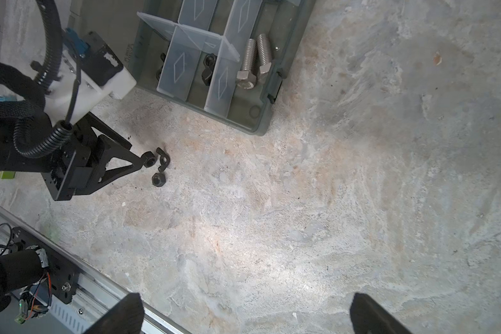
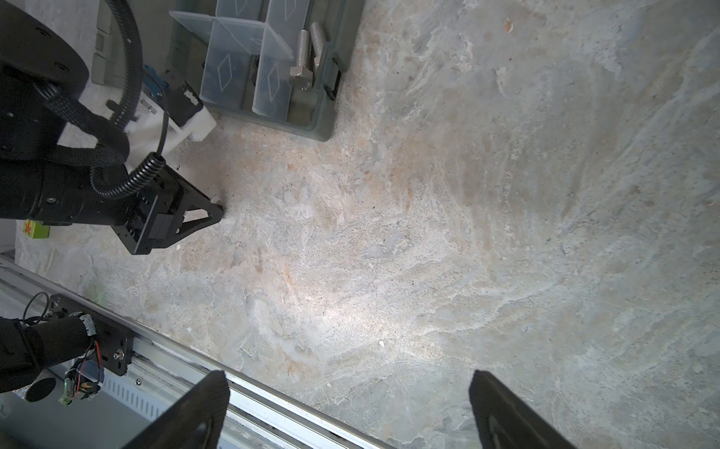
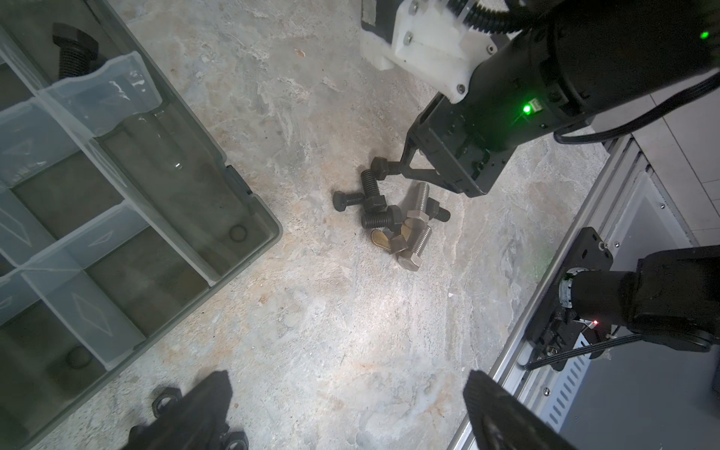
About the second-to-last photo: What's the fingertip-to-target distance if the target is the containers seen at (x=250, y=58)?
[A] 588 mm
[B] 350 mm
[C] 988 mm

B

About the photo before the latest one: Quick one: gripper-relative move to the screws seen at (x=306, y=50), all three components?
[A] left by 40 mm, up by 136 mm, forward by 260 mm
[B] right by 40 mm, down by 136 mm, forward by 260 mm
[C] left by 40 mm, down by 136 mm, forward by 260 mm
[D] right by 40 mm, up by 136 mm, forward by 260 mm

A

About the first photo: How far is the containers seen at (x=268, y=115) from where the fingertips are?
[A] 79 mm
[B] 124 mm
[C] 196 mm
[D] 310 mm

C

